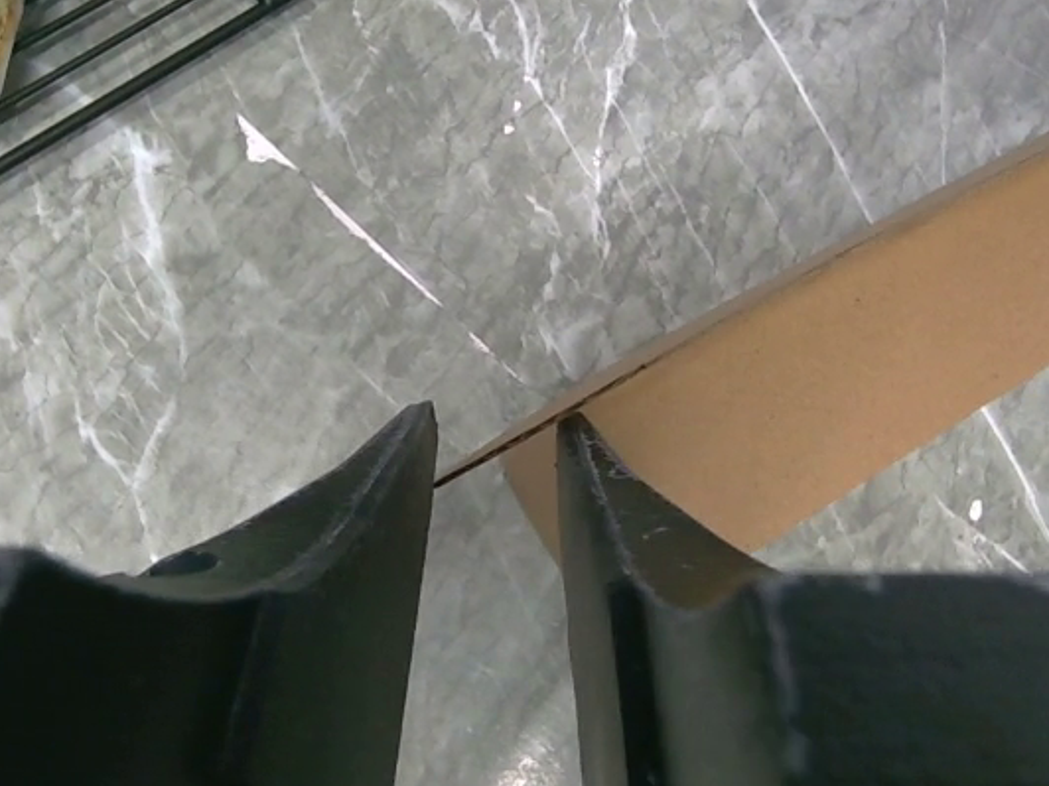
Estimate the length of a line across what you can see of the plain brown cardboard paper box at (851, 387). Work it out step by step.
Actual size ≈ 5.3 cm
Opposite edges: (788, 275), (893, 462)
Apparent size = sqrt((893 - 788)^2 + (462 - 275)^2) = 214 px
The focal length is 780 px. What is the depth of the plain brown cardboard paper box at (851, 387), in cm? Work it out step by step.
Distance from the camera = focal length * actual size / apparent size = 780 * 5.3 / 214 = 19.3 cm
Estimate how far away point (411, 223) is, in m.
0.28
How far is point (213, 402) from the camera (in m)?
0.25
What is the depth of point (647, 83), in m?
0.31
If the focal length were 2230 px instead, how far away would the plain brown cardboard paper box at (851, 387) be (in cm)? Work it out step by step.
Distance from the camera = focal length * actual size / apparent size = 2230 * 5.3 / 214 = 55.2 cm
